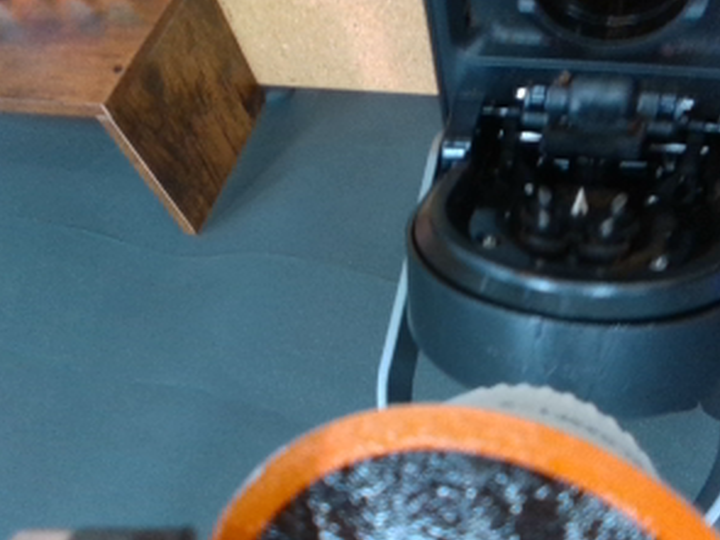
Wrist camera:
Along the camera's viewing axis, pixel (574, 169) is 264 millimetres out.
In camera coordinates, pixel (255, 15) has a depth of 668 millimetres.
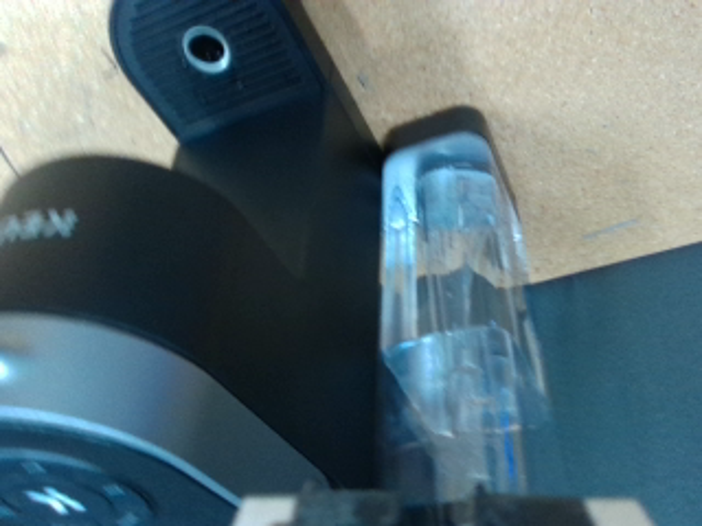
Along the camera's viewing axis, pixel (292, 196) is 375 millimetres out.
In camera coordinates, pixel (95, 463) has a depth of 211 millimetres.
